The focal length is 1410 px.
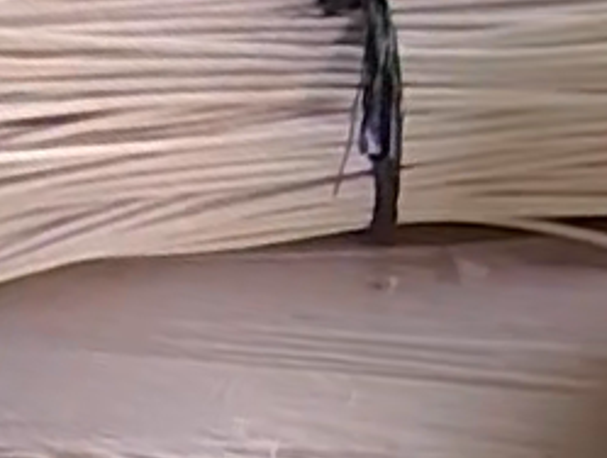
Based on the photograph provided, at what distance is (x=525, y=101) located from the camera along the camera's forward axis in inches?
34.38

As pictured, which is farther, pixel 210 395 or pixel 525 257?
pixel 525 257

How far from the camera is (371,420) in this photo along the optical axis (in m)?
0.82

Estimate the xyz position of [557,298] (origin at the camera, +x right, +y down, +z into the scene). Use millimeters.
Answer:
(163, 45, 918)

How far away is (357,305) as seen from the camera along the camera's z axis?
2.925ft

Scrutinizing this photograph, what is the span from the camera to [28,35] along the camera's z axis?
2.644 ft

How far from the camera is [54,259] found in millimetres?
849

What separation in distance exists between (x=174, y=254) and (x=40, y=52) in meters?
0.16

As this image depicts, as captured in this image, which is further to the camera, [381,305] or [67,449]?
[381,305]

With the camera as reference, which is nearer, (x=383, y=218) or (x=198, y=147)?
(x=198, y=147)

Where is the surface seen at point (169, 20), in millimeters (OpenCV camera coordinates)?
(-79, -123, 827)

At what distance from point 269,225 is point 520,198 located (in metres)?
0.16

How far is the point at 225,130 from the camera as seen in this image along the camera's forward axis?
0.82 metres

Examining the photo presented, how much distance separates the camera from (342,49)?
0.83m

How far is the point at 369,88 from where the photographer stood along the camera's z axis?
80.1cm

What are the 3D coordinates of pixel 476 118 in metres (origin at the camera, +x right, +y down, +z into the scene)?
(0.105, -0.068, 0.867)

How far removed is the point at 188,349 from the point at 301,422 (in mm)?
88

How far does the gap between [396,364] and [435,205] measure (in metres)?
0.11

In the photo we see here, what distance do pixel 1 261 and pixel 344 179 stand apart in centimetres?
21.4

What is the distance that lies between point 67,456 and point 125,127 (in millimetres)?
192

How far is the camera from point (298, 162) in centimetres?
84.6
